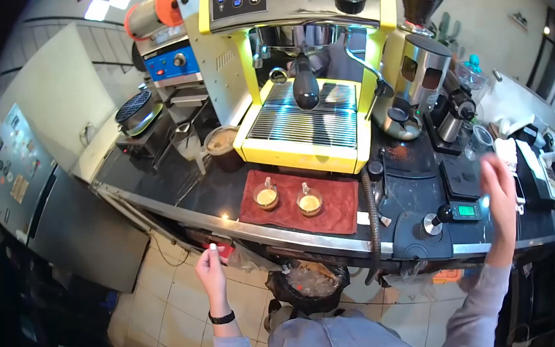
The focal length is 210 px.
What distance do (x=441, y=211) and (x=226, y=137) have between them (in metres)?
0.57

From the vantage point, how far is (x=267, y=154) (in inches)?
18.00

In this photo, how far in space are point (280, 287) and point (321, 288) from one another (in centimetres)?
24.5

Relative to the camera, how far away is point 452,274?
736 millimetres

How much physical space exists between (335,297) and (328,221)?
723 millimetres

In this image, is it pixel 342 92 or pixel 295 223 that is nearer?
pixel 295 223

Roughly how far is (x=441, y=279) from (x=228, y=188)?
3.857 feet

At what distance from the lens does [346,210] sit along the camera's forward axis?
460 mm

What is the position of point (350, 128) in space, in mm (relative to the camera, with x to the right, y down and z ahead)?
(168, -106, 449)

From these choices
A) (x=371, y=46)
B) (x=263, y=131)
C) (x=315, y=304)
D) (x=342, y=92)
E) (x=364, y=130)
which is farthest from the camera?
(x=315, y=304)

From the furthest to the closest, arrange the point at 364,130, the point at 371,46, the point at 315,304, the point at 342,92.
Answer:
the point at 315,304, the point at 342,92, the point at 364,130, the point at 371,46

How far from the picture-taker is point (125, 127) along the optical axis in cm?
59.2

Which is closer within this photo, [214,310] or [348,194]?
[214,310]

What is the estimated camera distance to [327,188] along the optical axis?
0.50m

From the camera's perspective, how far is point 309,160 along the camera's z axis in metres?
0.43

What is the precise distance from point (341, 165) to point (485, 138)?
0.60m

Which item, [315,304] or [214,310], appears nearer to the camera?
[214,310]

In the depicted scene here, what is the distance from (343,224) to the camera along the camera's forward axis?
439 mm

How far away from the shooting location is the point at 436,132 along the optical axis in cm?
53.9

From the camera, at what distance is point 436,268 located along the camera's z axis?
1.747ft

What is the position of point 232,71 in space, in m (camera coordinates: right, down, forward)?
(-0.149, -0.324, 0.587)

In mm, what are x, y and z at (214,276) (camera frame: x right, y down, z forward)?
(-129, 201, 357)

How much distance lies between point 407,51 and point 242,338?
0.73 m
